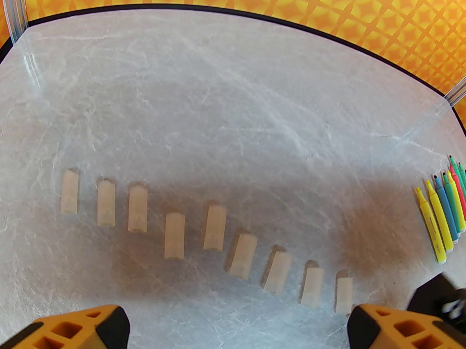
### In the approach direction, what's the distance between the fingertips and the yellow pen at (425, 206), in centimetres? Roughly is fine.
17cm

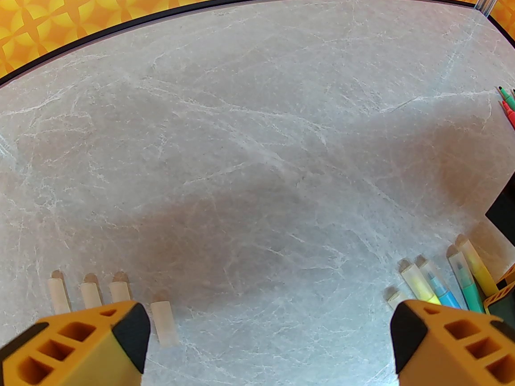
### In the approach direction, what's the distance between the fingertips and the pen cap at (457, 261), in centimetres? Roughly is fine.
9cm

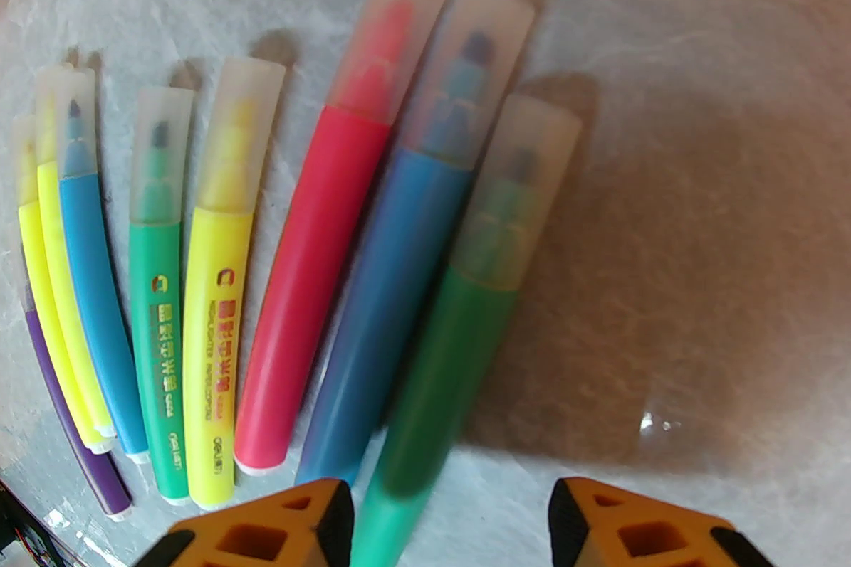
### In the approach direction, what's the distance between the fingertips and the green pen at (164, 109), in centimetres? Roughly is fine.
5cm

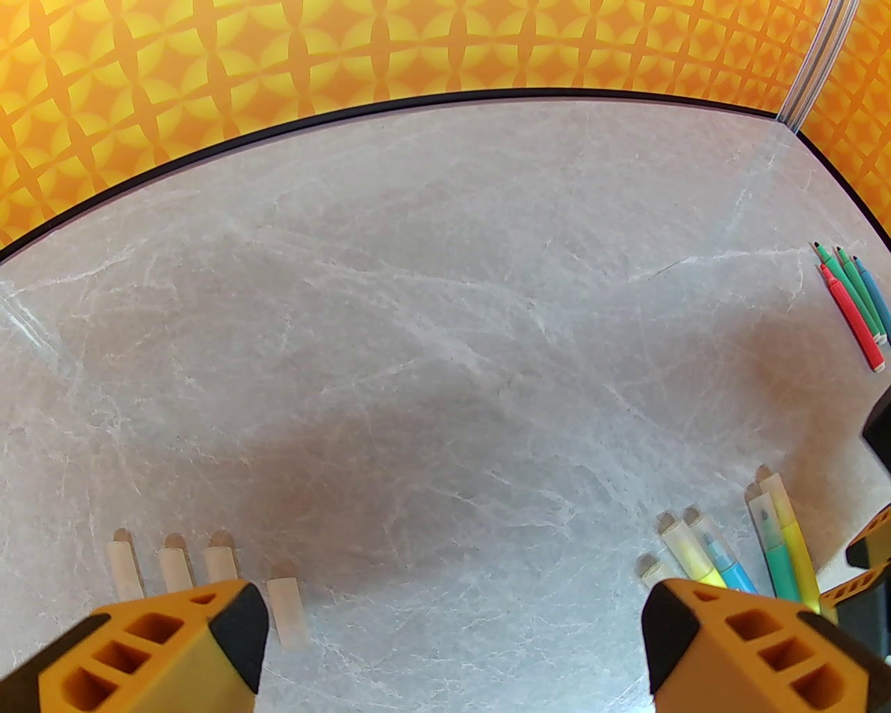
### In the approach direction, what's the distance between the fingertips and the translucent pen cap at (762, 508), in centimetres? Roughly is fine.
10cm

